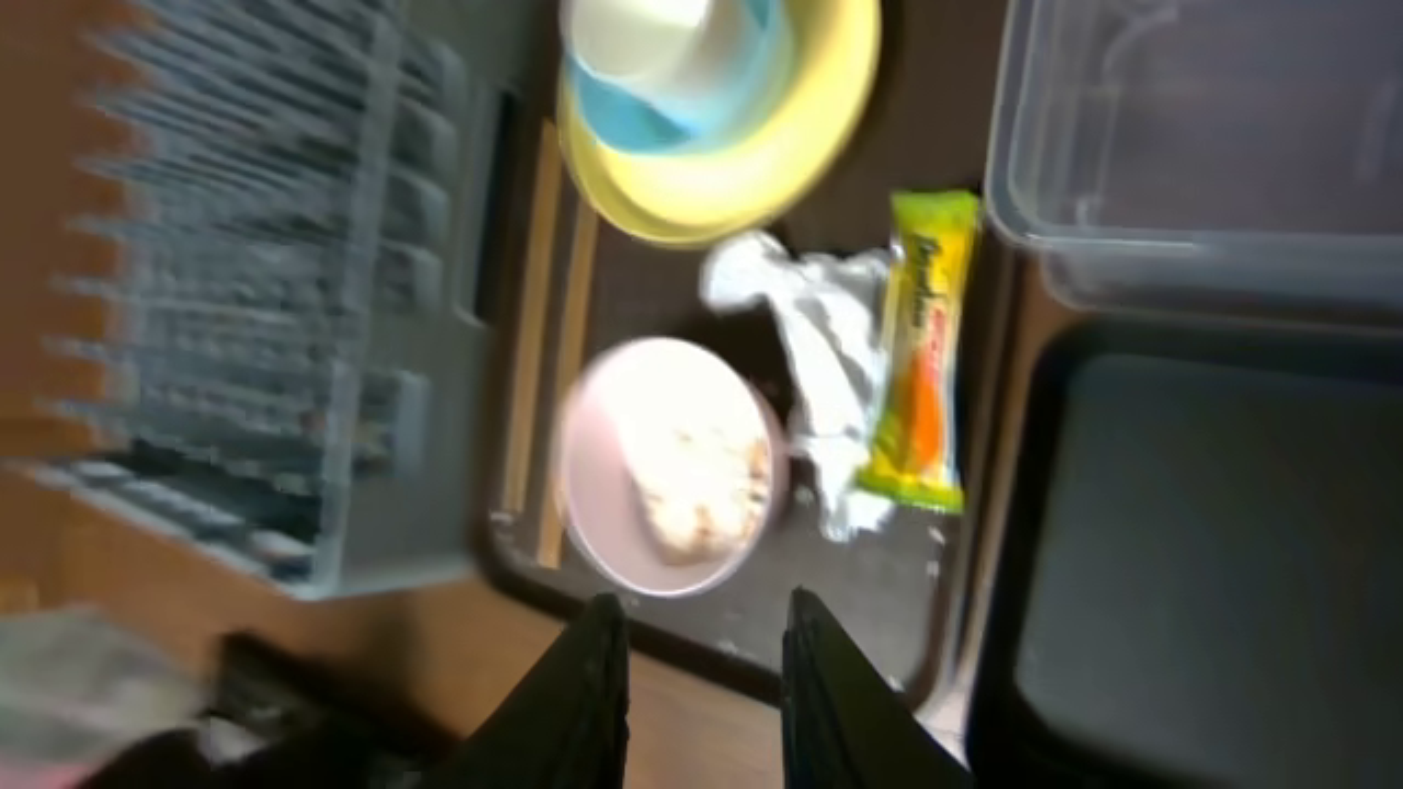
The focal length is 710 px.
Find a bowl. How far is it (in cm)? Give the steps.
Pixel: (656, 474)
Opposite edges: (574, 385), (752, 548)
Apparent size = √((752 - 574)² + (548 - 385)²) = 241 px
Actual size ≈ 12.3 cm
Depth = focal length · actual size / apparent size = 710 · 12.3 / 241 = 36.2 cm
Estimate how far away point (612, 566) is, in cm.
35.4
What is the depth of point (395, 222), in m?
0.391
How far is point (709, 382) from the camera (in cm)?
35.1
